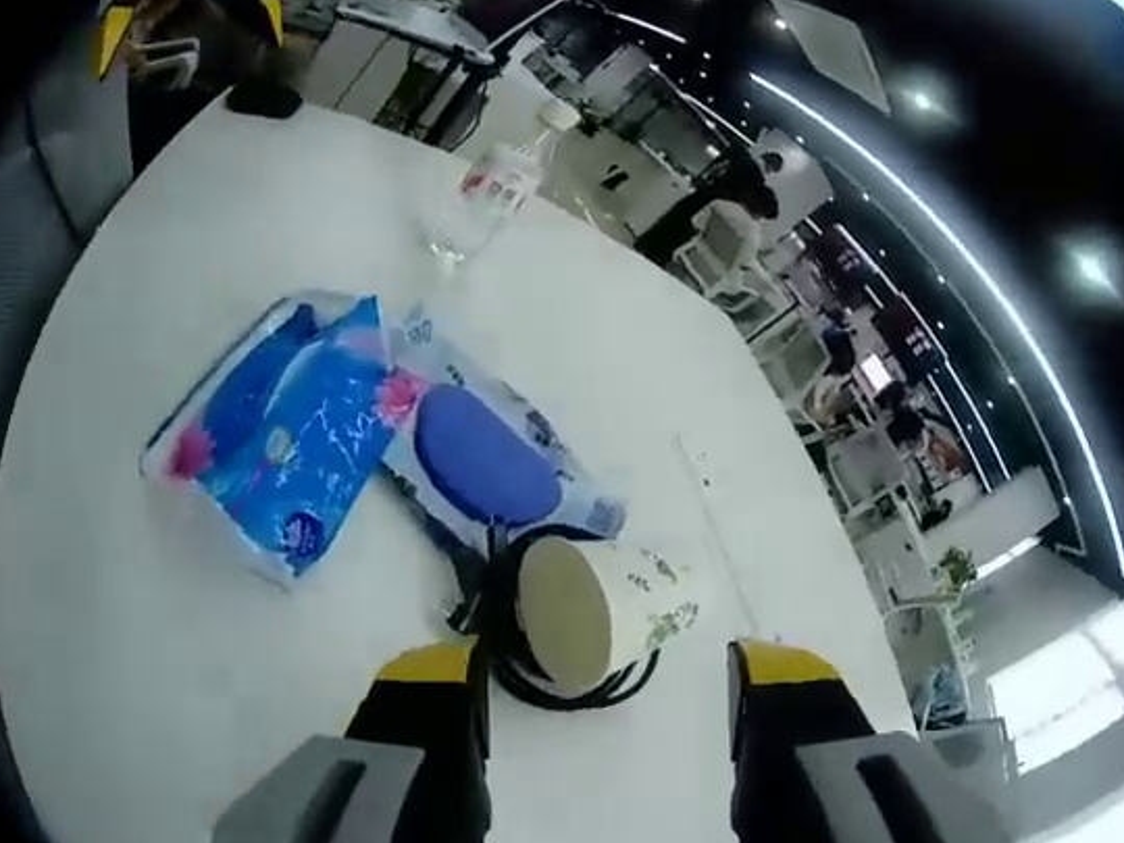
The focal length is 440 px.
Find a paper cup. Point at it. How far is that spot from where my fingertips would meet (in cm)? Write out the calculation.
Where the fingertips would meet: at (642, 635), depth ≈ 12.8 cm
Paper cup: at (602, 604), depth ≈ 16.6 cm
Ahead = object depth - fingertip depth = 16.6 - 12.8 = 3.8 cm
Right of the fingertips ≈ -1.3 cm
Down from the fingertips ≈ 0.3 cm
Distance = √(ahead² + right² + down²) = √(3.8² + (-1.3)² + 0.3²) = 4.0 cm
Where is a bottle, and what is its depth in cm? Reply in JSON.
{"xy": [504, 177], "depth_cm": 29.4}
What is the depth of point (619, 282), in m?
0.638
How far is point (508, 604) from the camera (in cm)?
20.3
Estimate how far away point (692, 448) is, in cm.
50.0
